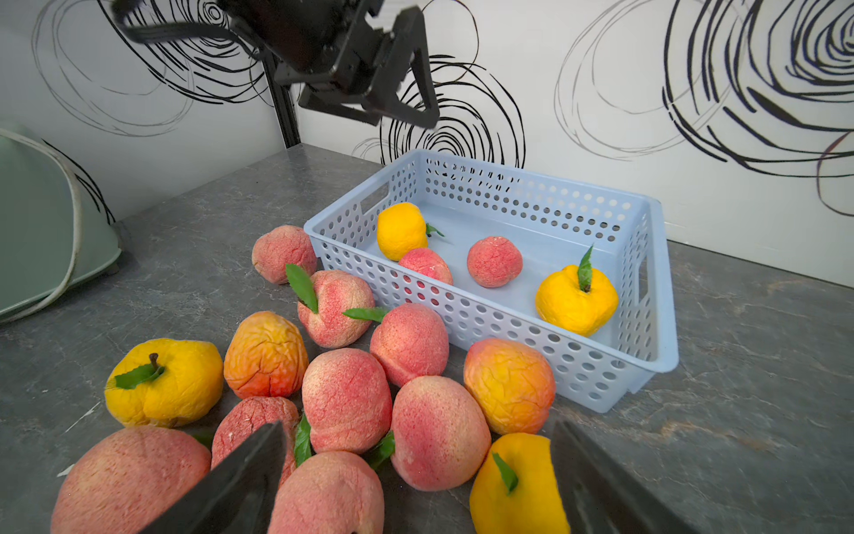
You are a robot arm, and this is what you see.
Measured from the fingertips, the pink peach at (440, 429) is 10.1 centimeters away.
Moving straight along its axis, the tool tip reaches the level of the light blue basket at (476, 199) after 40.3 centimeters.
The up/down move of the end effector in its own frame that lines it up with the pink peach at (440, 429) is 7.9 centimeters down.
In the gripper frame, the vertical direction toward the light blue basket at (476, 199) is down.
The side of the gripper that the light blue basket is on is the right.
